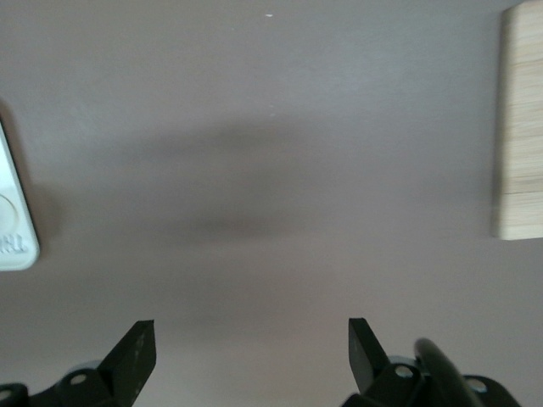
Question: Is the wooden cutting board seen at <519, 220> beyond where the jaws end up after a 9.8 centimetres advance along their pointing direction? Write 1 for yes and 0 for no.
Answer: 1

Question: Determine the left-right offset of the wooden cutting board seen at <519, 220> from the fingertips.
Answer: Right by 28.3 centimetres.

